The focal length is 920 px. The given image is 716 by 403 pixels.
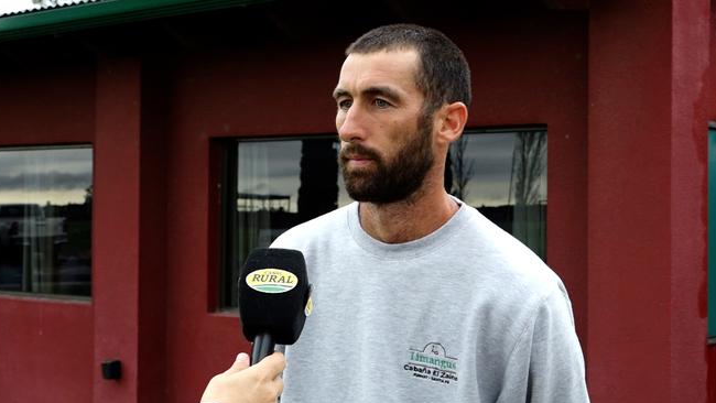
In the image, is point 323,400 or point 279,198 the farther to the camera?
point 279,198

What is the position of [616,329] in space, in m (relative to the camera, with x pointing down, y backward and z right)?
(0.77, -5.48, 1.55)

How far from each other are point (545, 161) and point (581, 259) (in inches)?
30.6

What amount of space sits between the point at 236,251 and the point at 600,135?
3580mm

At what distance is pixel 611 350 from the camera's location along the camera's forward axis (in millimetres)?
5493

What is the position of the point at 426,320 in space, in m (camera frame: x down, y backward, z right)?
(0.28, -2.14, 0.16)

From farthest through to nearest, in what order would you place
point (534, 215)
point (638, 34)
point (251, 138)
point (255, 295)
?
point (251, 138) → point (534, 215) → point (638, 34) → point (255, 295)

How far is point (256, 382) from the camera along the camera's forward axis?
1.76m

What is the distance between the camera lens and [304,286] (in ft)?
6.66

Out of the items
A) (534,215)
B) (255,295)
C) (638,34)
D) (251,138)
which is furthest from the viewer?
(251,138)

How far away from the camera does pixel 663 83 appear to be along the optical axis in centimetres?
535

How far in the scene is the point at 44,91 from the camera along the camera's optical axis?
29.0 feet

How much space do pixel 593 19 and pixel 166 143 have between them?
4.03m

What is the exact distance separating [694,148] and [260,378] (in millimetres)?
4397

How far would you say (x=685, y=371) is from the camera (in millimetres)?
5385

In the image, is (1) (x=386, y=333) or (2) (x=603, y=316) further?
(2) (x=603, y=316)

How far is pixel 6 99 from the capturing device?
9115 mm

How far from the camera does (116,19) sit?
6980 millimetres

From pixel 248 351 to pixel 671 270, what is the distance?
3.66m

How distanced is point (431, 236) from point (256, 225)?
5791 mm

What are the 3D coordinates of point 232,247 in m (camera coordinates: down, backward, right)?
(0.40, -8.01, -1.09)

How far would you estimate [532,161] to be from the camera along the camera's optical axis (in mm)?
6456
